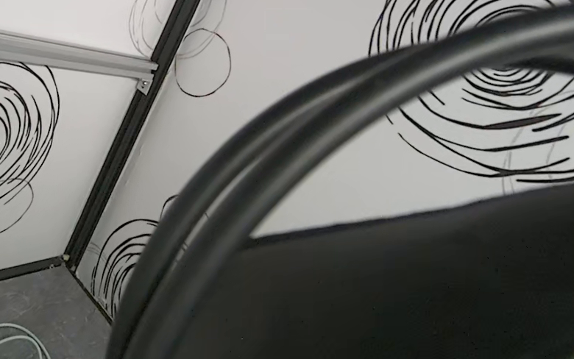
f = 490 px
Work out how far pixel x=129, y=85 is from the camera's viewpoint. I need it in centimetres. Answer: 86.8
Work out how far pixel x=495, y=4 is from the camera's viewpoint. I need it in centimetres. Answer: 69.9
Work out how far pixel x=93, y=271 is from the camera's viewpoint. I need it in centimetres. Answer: 99.6
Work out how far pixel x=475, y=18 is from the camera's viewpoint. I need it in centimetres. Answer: 70.9
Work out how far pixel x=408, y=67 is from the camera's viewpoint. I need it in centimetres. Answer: 8.1
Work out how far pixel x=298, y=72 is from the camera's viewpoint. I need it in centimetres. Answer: 79.9
